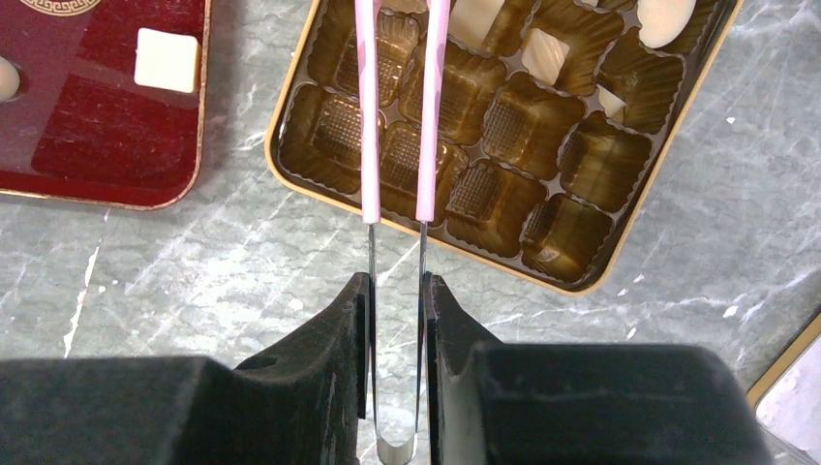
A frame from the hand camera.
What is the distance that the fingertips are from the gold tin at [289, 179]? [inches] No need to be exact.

Roughly 3in.

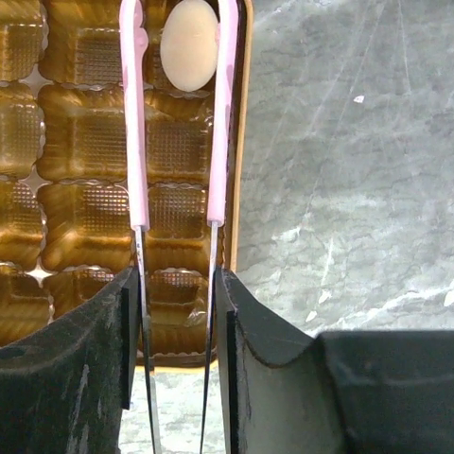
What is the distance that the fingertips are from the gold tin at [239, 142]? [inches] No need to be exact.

Roughly 3in.

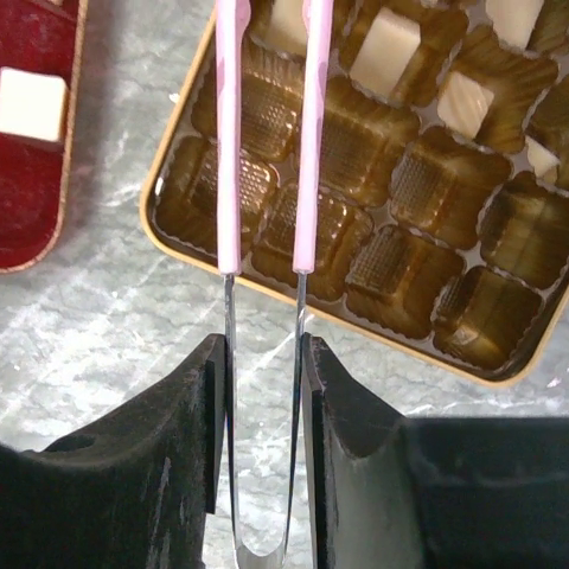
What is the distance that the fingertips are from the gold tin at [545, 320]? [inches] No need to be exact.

Roughly 5in.

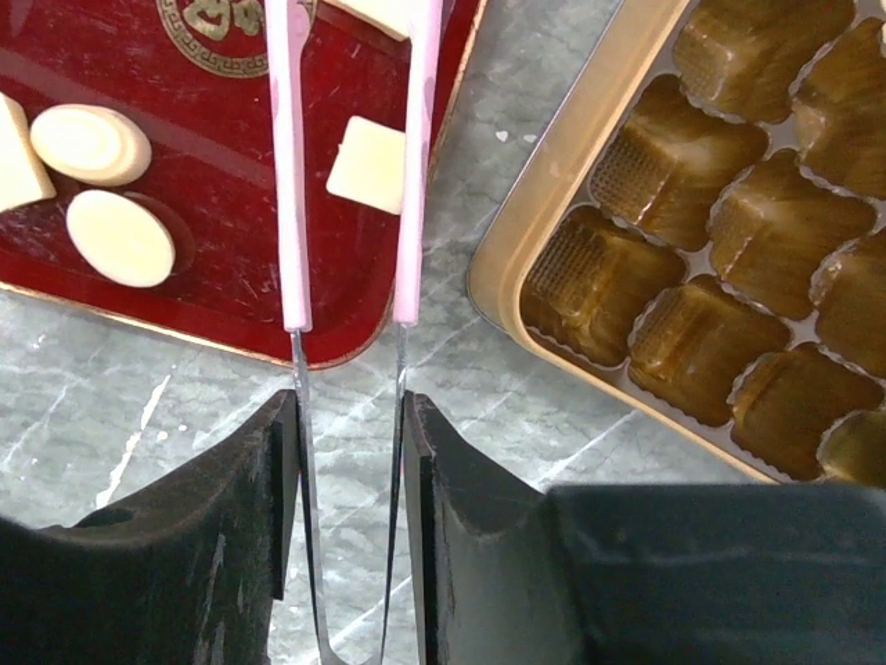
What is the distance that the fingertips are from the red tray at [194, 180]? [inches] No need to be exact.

Roughly 5in.

